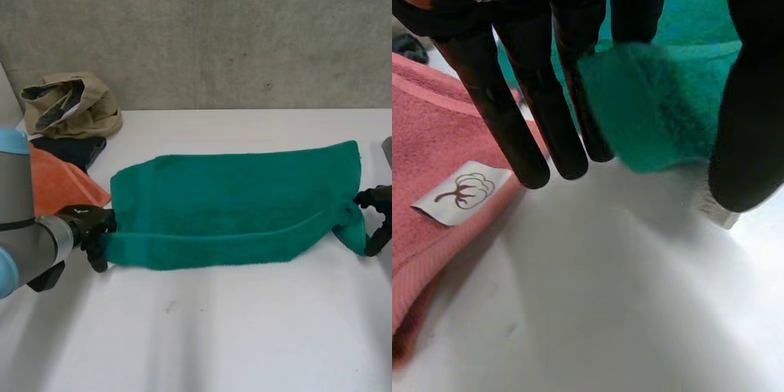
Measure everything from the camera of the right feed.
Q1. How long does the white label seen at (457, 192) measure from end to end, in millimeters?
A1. around 49 millimeters

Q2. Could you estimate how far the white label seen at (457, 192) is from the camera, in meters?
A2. around 0.185 meters

